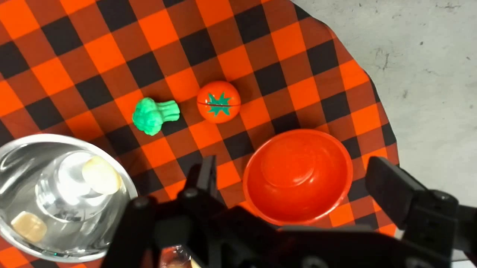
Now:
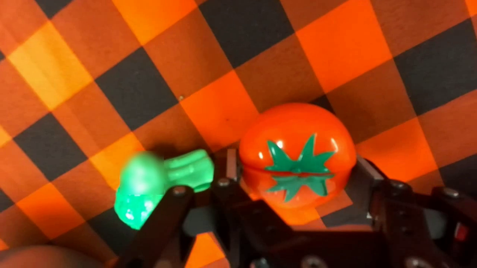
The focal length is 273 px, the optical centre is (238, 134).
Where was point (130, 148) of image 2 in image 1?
[137, 96]
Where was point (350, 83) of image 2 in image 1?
[237, 79]
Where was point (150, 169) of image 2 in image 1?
[152, 103]
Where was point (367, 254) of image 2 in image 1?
on the gripper
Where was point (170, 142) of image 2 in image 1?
[158, 95]
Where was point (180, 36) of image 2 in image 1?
[169, 49]
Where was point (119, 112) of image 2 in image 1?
[135, 78]
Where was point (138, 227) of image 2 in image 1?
[143, 127]
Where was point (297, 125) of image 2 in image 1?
[213, 91]
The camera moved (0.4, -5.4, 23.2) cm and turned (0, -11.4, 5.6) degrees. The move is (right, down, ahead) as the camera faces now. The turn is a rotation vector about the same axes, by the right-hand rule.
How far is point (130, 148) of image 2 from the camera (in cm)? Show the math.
In image 1: (137, 96)
Lens distortion: small
Corrected for the turn = (137, 96) rotated by (0, 11.4, -5.6) degrees = (192, 105)
Shift in x = 192 - 130 = 62 px
Pixels from centre = 192 - 238 = -46 px
Depth = (focal length · move right - pixels from centre · move ahead) / shift = (273 · 0.4 - (-46) · 23.2) / 62 = (109.2 - (-1067.2)) / 62 = 1176.4 / 62 = 19.0 cm
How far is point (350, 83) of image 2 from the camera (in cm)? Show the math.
In image 1: (237, 79)
Lens distortion: small
Corrected for the turn = (237, 79) rotated by (0, 11.4, -5.6) degrees = (286, 76)
Shift in x = 286 - 350 = -64 px
Pixels from centre = 286 - 238 = 48 px
Depth = (focal length · move right - pixels from centre · move ahead) / shift = (273 · 0.4 - 48 · 23.2) / (-64) = (109.2 - 1113.6) / (-64) = -1004.4 / (-64) = 15.7 cm
